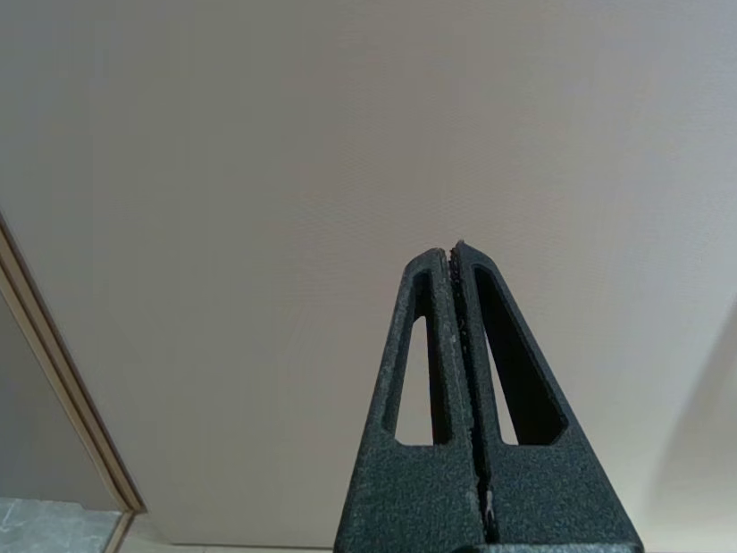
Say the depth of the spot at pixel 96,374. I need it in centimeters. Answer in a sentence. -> That's 67.7cm.
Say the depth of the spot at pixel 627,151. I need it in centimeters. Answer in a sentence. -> That's 46.4cm.
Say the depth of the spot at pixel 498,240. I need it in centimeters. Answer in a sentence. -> That's 52.2cm.
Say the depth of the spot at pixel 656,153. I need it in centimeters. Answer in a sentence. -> That's 46.3cm.
